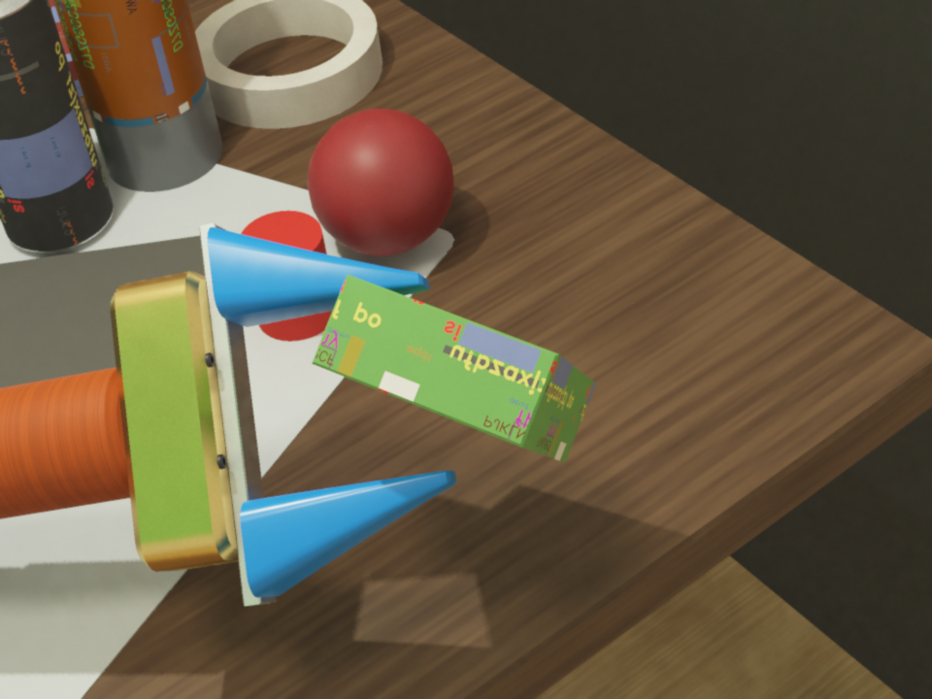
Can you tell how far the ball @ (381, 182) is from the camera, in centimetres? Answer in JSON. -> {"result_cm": 66.8}
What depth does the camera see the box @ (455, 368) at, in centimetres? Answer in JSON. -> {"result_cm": 46.1}
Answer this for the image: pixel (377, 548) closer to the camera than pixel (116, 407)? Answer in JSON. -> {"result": false}
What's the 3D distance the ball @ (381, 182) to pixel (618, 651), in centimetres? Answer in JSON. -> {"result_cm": 70.1}
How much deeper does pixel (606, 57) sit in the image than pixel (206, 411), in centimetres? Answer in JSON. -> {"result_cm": 60.6}
